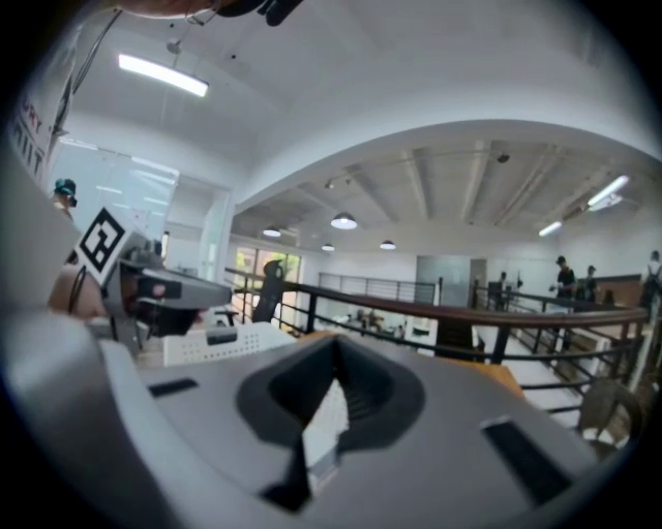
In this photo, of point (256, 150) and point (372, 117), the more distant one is point (256, 150).
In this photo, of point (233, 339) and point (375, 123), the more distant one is point (375, 123).
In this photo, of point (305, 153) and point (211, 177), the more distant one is point (211, 177).
